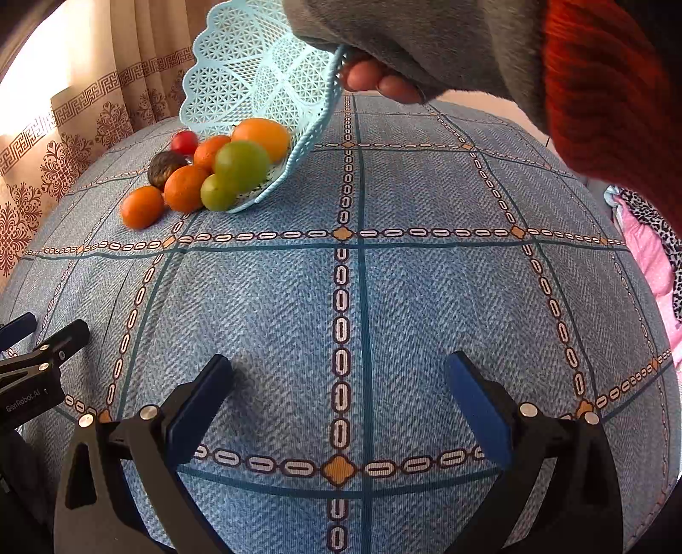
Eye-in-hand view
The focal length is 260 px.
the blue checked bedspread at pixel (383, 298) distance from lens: 13.4 cm
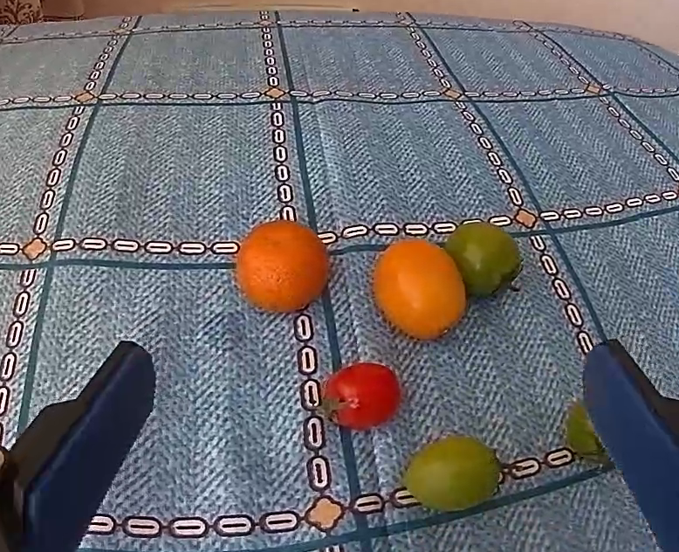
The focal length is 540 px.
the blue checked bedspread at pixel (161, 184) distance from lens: 26.7 cm
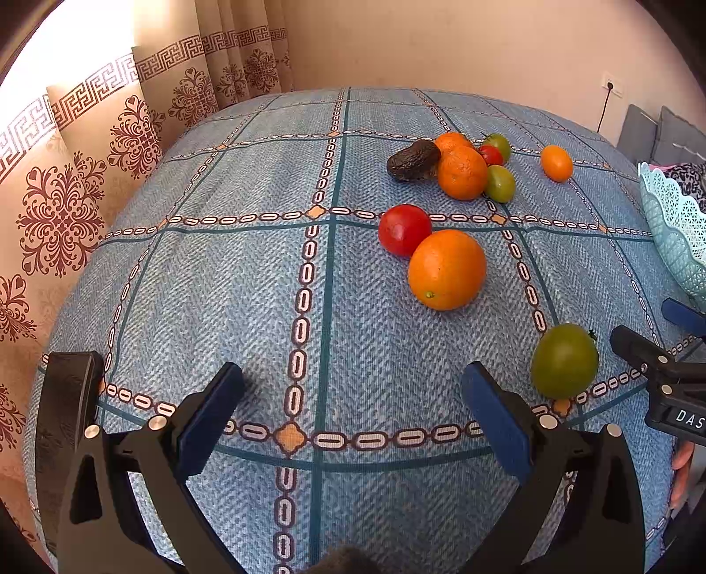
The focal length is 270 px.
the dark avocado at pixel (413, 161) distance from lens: 17.8 cm
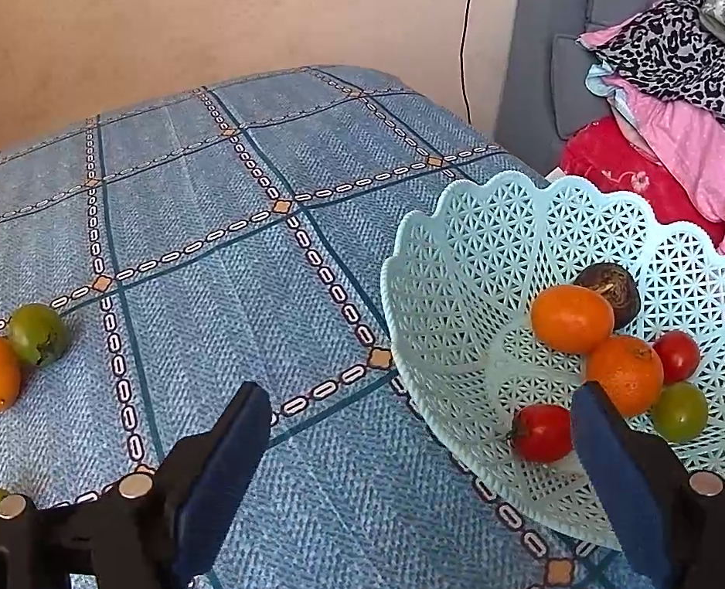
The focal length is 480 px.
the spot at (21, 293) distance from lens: 24.9 cm
